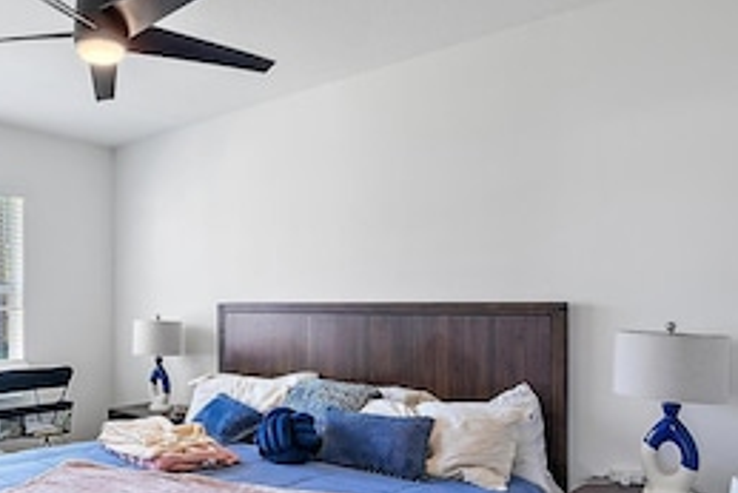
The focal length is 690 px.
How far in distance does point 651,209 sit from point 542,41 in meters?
0.87

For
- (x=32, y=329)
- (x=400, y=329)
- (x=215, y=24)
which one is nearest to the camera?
(x=215, y=24)

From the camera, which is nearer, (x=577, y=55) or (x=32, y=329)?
(x=577, y=55)

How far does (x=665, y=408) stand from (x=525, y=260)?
0.82 m

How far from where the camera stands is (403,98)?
3.79m

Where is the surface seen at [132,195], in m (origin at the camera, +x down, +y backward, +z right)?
(-0.39, -4.91, -1.77)

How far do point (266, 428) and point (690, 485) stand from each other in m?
1.58

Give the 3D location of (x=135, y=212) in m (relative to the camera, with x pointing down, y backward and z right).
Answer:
(-0.26, -4.88, -1.74)

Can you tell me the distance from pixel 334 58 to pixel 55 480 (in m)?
2.43

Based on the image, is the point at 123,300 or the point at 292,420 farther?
the point at 123,300

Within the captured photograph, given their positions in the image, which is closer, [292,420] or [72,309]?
[292,420]

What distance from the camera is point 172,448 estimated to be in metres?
2.84

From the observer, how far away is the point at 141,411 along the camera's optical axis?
13.9 feet

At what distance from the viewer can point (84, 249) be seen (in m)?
4.76

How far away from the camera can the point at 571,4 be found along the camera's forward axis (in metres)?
3.36

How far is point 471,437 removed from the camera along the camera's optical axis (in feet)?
9.71

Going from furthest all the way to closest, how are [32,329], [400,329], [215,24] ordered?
[32,329] → [400,329] → [215,24]

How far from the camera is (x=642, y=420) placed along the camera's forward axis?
315cm

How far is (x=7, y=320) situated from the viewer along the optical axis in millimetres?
4259

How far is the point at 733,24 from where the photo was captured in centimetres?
313

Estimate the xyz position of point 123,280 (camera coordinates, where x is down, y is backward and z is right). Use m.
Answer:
(0.25, -4.90, -1.84)

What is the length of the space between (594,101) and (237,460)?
213cm

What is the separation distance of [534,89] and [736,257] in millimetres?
1044
